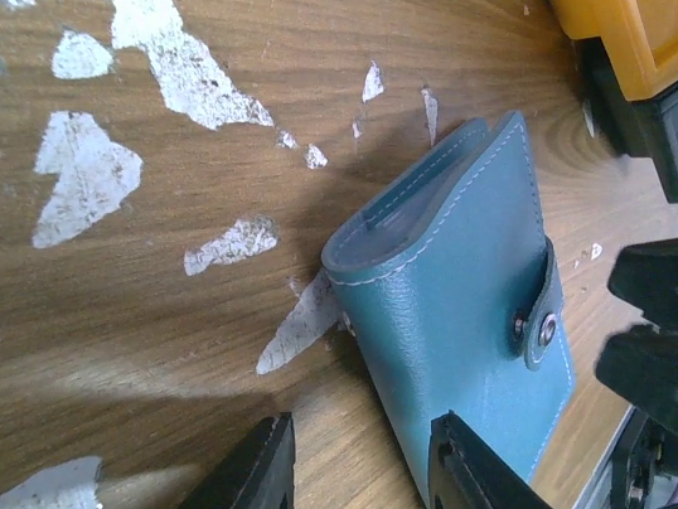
**How far apart are point <197, 144> and point <466, 428> in real space, point to point (centimeters)? Answer in a sentence.**
Point <197, 144> and point <466, 428> are 6.5 centimeters apart.

**How far apart are point <369, 373> and point <151, 27> in real space, point to point (centimeters)? Answer in a sentence.**
Point <369, 373> and point <151, 27> are 7.6 centimeters apart.

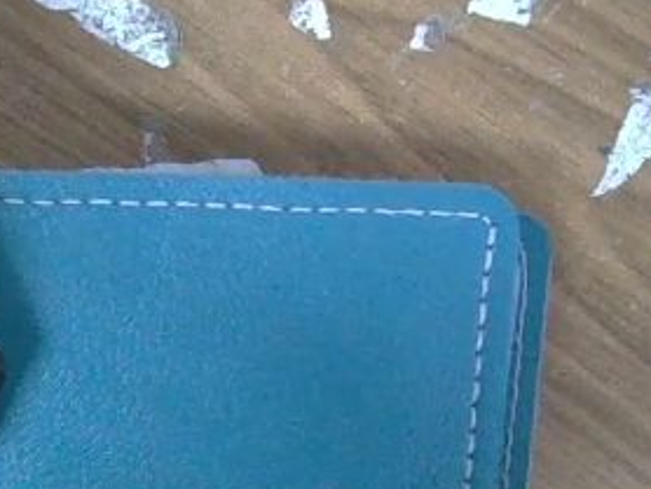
**How far apart are point <190, 401> and point <186, 253> in real space, point to point (centimeters)? Answer in a sentence.**
Point <190, 401> and point <186, 253> are 1.6 centimeters apart.

**How far apart are point <359, 40> and point <181, 223> in real space, point to point (centimeters)? Answer in a sentence.**
Point <359, 40> and point <181, 223> are 3.9 centimeters apart.

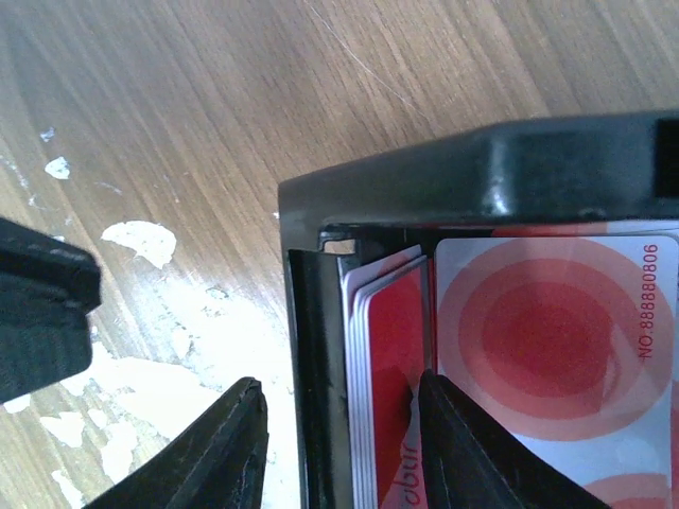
**How far apart are point <306, 367> and point <436, 247> in real space, point to point (centimeters)? Answer in a sentence.**
Point <306, 367> and point <436, 247> are 4.5 centimeters apart.

**How far apart are point <94, 177> and point <289, 63> in real space, point to point (centimeters)? Answer in a sentence.**
Point <94, 177> and point <289, 63> are 7.6 centimeters apart.

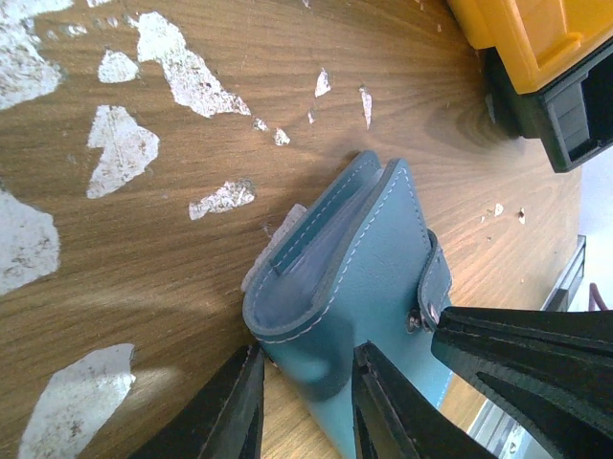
**How far apart are point <356, 112> and point <134, 364> in real space, point to point (centimeters)? Answer in a sentence.**
Point <356, 112> and point <134, 364> are 10.2 centimeters apart.

**How far apart are point <135, 378> and point <434, 197> in real space, point to point (centimeters)? Answer in a sentence.**
Point <135, 378> and point <434, 197> are 14.9 centimeters apart.

